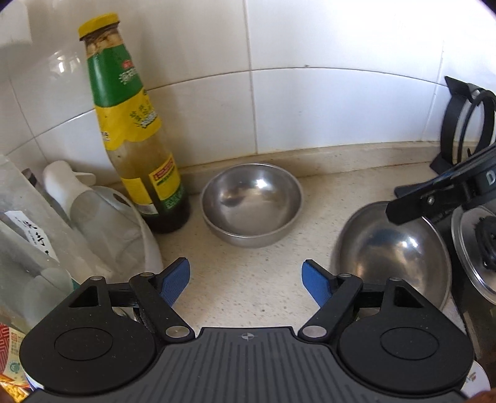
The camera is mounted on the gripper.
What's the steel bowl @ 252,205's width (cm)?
10.9 centimeters

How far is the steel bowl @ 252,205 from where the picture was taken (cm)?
27.5 centimeters

